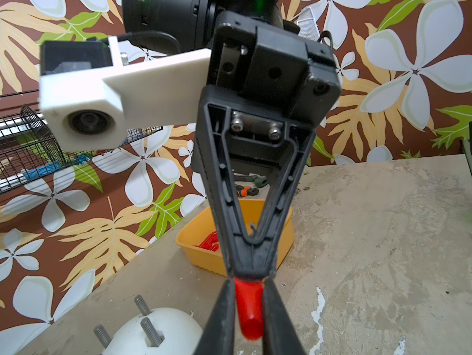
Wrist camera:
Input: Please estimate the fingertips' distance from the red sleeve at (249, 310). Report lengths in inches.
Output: About 0.6in
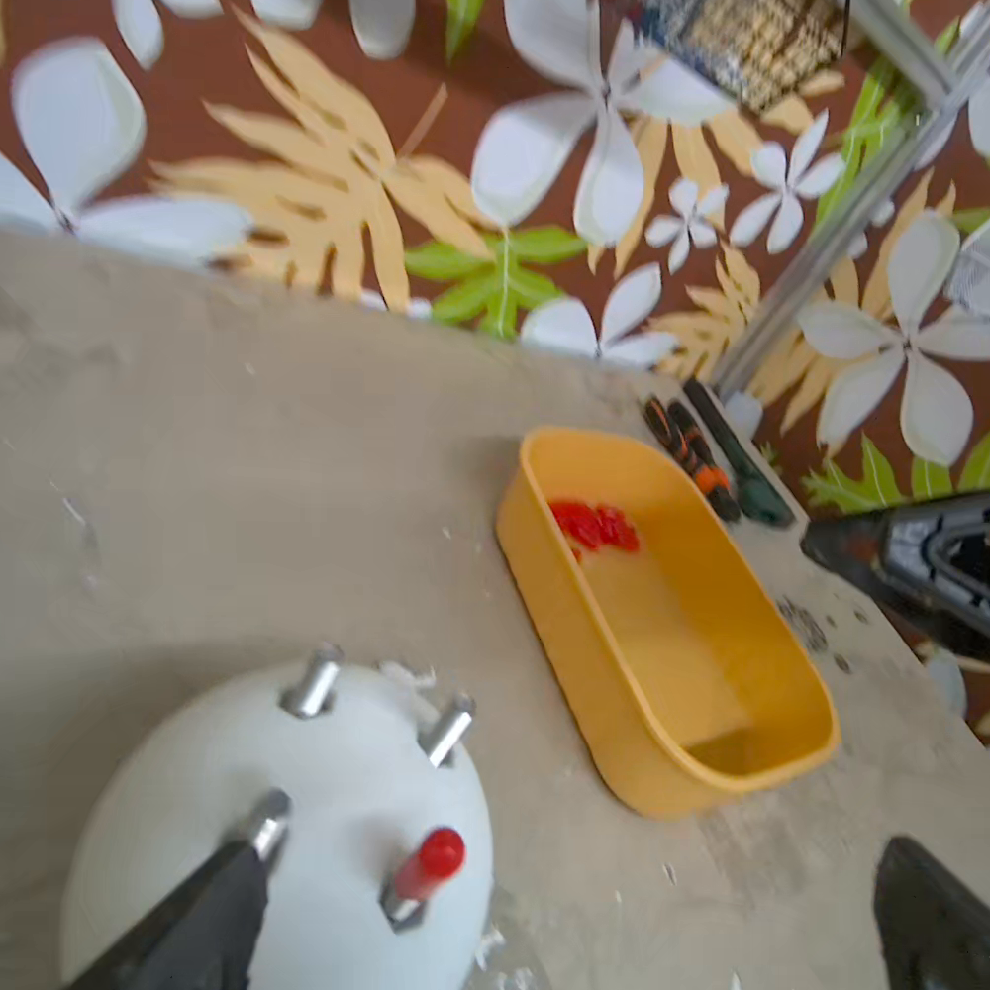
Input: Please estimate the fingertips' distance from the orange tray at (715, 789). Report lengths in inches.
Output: About 9.8in
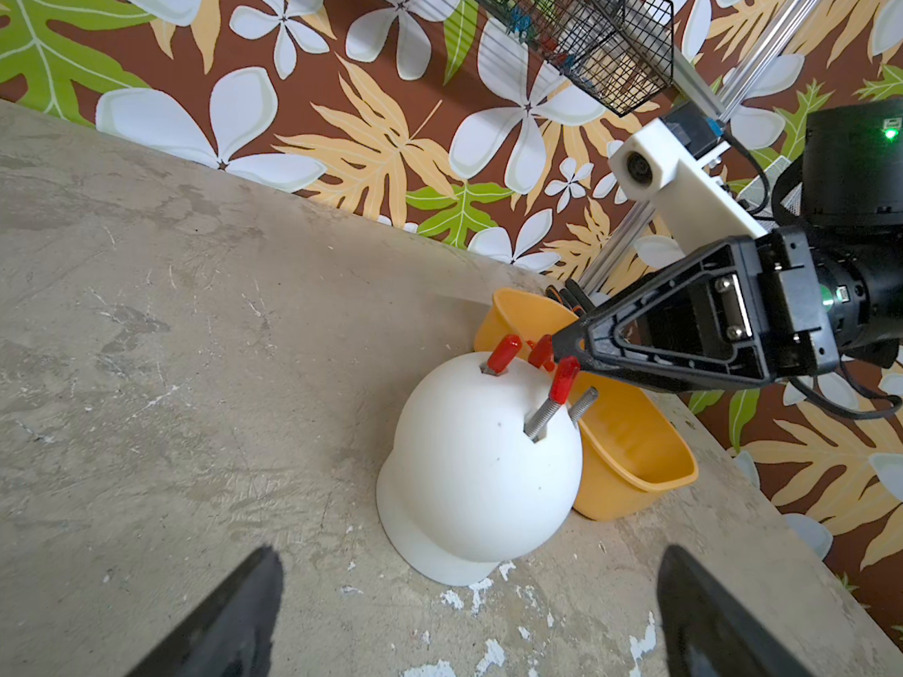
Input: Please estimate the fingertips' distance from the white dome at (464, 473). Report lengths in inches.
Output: About 5.8in
